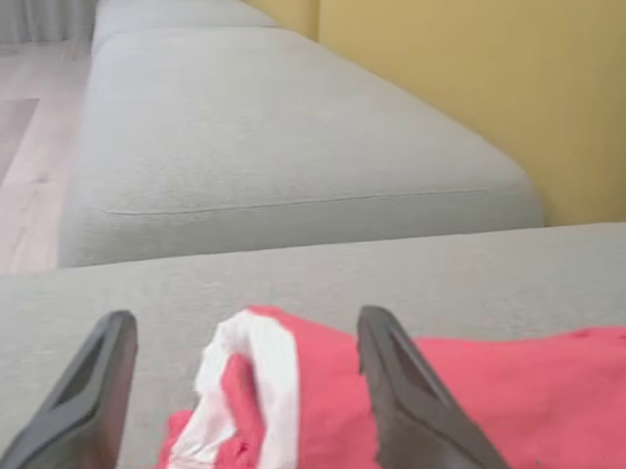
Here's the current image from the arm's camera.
Let me know how far beyond the garment at <541, 427> pixel <624, 71> sits along the viewing direction. [millimeters]
451 millimetres
Calculate the distance from pixel <186, 96> to the garment at <541, 427>. [millimeters]
729 millimetres
Pixel <348, 139> is how far from the camera? [millimeters]
699 millimetres
How far off is pixel <180, 190> from pixel <348, 139>? [millimeters]
225 millimetres
